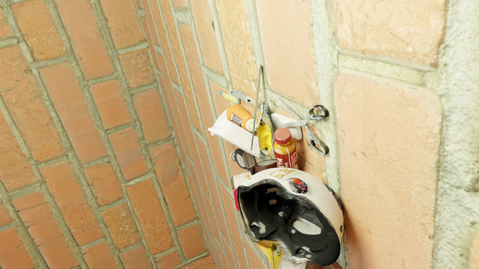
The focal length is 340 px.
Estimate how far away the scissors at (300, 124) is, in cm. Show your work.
Edges: (320, 105), (320, 154)
Real size across the line of sight: about 11.3 cm
Apparent size = 154 - 105 = 49 px
Depth = focal length * real size / apparent size = 340 * 11.3 / 49 = 78.4 cm
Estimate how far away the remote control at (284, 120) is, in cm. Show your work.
Edges: (270, 117), (302, 133)
Real size across the line of sight: about 9.0 cm
Apparent size = sqrt((302 - 270)^2 + (133 - 117)^2) = 36 px
Depth = focal length * real size / apparent size = 340 * 9.0 / 36 = 85.0 cm
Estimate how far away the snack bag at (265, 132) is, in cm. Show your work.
Edges: (265, 101), (265, 154)
Real size across the line of sight: about 14.1 cm
Apparent size = 154 - 101 = 53 px
Depth = focal length * real size / apparent size = 340 * 14.1 / 53 = 90.5 cm
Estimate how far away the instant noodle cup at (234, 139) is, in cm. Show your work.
Edges: (207, 128), (260, 154)
Real size across the line of sight: about 19.1 cm
Apparent size = sqrt((260 - 207)^2 + (154 - 128)^2) = 59 px
Depth = focal length * real size / apparent size = 340 * 19.1 / 59 = 110.1 cm
